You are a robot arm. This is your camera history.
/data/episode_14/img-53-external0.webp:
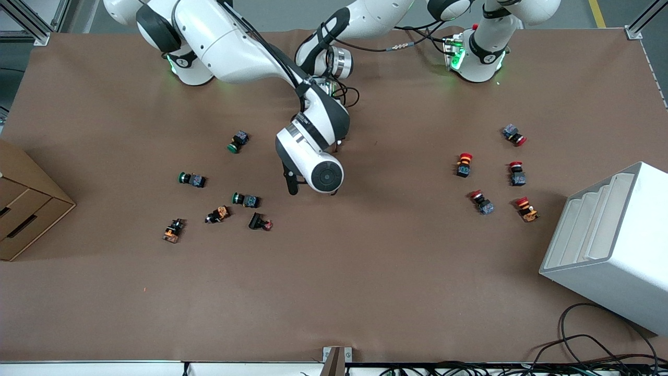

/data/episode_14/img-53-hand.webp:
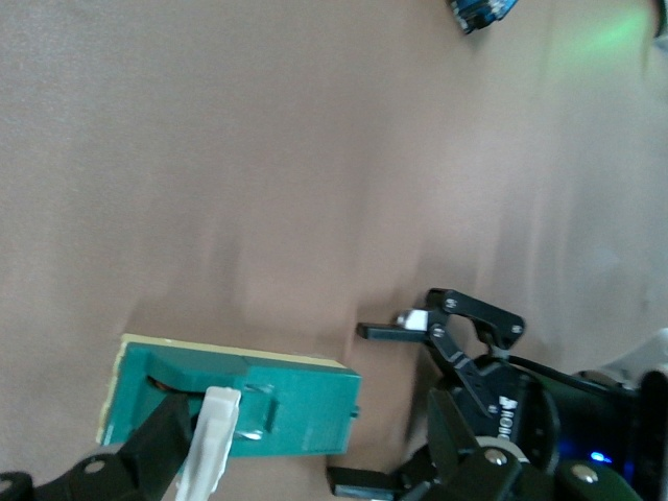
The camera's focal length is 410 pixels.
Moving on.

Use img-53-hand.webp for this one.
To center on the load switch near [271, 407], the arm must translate left.
